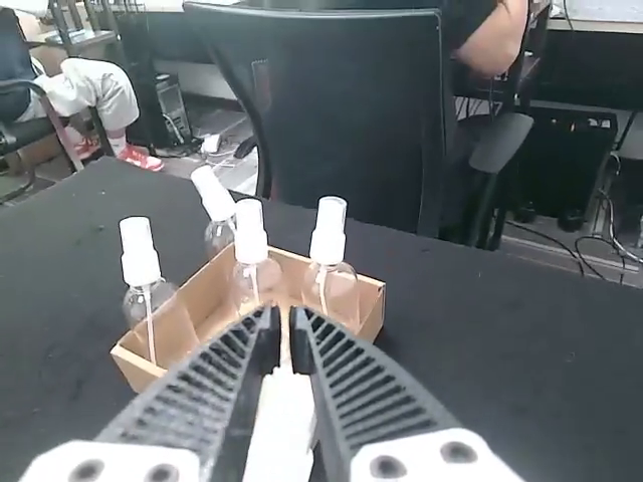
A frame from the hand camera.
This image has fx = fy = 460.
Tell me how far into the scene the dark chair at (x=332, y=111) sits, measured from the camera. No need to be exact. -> 0.64 m.
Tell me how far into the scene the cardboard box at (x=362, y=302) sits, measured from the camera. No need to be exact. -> 0.35 m.
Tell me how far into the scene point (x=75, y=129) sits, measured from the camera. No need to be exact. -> 2.12 m.
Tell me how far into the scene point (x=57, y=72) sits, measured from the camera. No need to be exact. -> 1.85 m.
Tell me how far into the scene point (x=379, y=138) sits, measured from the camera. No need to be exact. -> 0.65 m.
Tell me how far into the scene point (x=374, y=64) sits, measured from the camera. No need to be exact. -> 0.57 m.
